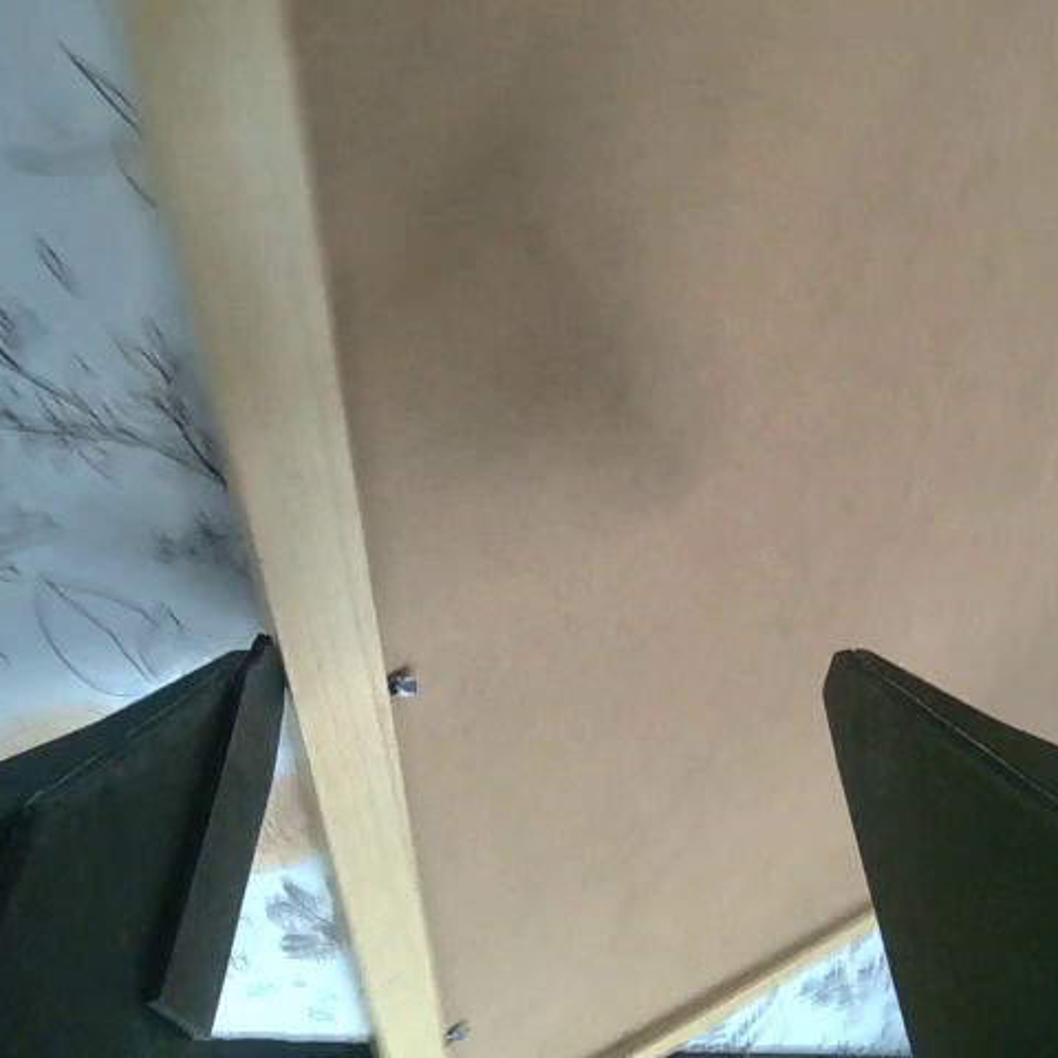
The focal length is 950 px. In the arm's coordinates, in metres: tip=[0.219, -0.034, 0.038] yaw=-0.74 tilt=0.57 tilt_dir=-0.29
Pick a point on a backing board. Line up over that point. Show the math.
Backing board: at (891, 318)
Spot straight below the gripper: (485, 572)
Offset right in the picture ≈ 0.087 m
Offset up in the picture ≈ 0.029 m
Picture right, in the arm's axes = (cos(yaw), sin(yaw)) = (cos(-0.74), sin(-0.74)) = (0.738, -0.674)
Picture up, in the arm's axes = (-sin(yaw), cos(yaw)) = (0.674, 0.738)
Move = offset right × picture right + offset up × picture up = 0.087 × (0.738, -0.674) + 0.029 × (0.674, 0.738) = (0.084, -0.037) m
Goal = tip + move = (0.219, -0.034) + (0.084, -0.037) = (0.303, -0.071) m
Length of the move = √(0.084² + (-0.037)²) = 0.092 m
Lined up before the move (within 0.02 m)? 0.092 ≥ 0.02, so no
